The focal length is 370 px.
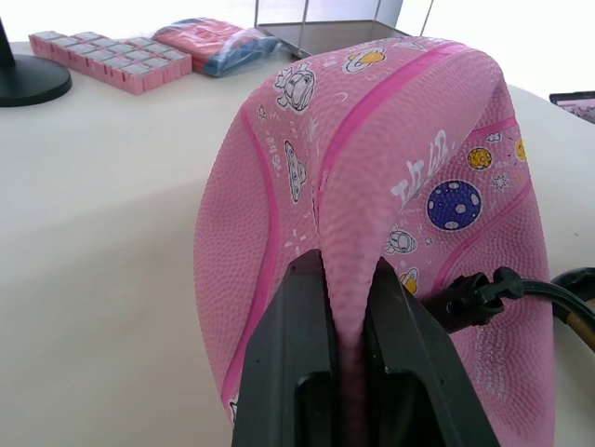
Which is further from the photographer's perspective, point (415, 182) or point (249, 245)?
point (249, 245)

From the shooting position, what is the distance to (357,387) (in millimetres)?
64

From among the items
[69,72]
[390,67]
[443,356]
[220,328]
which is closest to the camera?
[443,356]

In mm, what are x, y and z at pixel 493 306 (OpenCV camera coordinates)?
(66, 30, 128)

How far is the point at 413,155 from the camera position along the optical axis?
0.076m

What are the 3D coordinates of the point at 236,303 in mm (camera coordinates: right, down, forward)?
(-23, 29, 131)

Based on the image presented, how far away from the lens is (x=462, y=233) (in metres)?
0.161

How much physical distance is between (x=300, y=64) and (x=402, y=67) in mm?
36

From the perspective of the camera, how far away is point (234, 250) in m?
0.141

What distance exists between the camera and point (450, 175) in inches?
6.13

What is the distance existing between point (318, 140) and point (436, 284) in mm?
101

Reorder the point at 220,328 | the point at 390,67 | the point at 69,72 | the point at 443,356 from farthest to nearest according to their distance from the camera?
the point at 69,72
the point at 220,328
the point at 390,67
the point at 443,356

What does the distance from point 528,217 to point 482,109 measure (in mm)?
72

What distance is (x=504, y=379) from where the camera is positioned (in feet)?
0.473

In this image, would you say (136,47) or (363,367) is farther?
(136,47)

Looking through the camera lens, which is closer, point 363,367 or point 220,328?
point 363,367

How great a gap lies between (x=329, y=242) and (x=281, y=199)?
0.210 ft

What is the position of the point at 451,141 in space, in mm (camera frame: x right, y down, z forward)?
(36, -19, 90)

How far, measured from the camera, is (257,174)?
0.140m

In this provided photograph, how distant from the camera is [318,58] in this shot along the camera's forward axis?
120 mm

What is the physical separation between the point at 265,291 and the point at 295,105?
0.199ft

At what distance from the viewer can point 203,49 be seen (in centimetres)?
44.0

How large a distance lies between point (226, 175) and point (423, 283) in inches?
3.66
